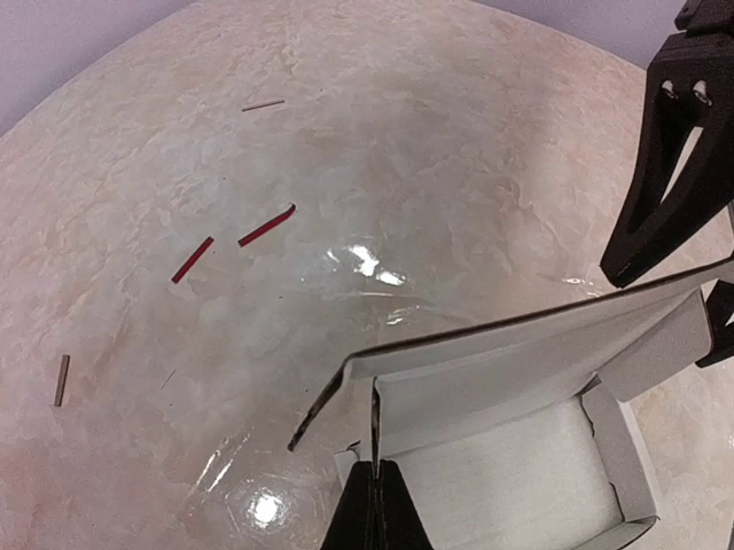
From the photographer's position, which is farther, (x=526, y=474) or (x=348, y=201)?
(x=348, y=201)

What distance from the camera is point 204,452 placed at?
6.50 inches

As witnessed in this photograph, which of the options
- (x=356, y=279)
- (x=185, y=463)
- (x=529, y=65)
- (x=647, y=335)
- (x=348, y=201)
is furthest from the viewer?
(x=529, y=65)

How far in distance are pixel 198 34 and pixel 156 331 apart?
1.209 feet

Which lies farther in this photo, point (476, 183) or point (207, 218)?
point (476, 183)

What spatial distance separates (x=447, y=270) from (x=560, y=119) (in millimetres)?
210

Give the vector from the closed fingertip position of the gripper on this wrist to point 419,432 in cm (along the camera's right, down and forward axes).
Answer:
(1.9, 1.3, 6.1)

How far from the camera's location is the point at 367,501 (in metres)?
0.073

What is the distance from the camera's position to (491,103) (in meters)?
0.319

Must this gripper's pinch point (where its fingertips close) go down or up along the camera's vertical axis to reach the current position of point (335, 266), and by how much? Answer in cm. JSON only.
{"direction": "up", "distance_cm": 5.6}

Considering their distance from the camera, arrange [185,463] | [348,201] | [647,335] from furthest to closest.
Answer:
[348,201] > [185,463] > [647,335]

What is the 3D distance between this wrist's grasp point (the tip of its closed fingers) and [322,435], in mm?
86

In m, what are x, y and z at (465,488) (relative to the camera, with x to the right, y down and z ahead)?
(0.043, 0.095, 0.160)

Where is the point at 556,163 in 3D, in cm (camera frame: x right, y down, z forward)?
(14.6, -8.7, 28.4)

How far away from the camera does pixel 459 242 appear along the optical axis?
0.773 feet

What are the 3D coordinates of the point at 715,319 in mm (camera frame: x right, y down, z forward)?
(114, 14, 99)

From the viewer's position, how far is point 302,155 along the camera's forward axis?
27.0cm

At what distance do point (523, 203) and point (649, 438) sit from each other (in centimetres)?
16.9

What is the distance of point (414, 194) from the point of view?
0.255 m

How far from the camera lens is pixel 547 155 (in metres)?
0.288

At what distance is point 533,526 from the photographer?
15.0cm

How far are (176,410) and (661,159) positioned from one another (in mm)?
221

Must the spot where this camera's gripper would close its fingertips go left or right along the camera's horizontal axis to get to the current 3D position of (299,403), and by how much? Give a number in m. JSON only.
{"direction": "left", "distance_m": 0.033}

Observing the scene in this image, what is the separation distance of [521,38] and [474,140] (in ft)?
0.817

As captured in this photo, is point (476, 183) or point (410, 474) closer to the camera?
point (410, 474)

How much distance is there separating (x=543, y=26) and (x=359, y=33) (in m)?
0.271

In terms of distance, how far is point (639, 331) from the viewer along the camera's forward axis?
0.401ft
